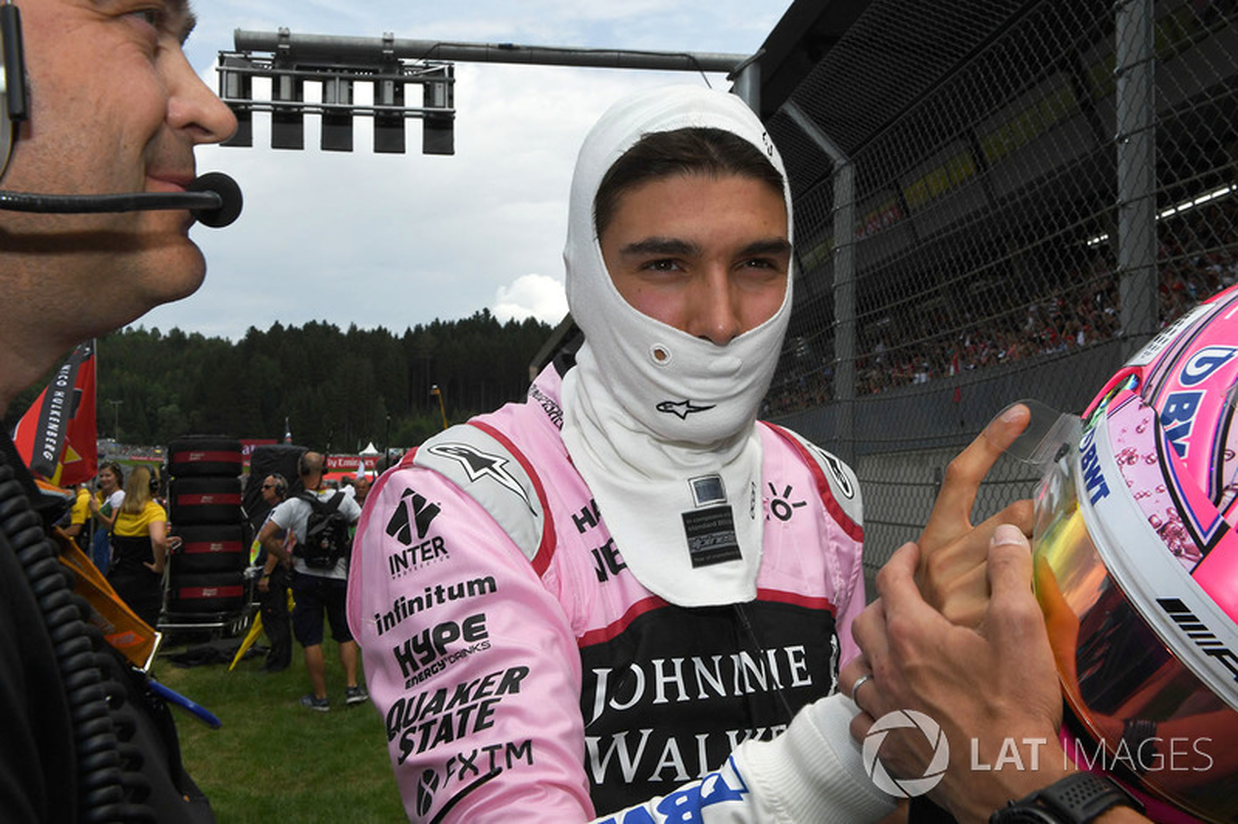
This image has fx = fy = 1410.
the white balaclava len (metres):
0.5
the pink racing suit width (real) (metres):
0.4
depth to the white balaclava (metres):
1.4
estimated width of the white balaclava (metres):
0.2
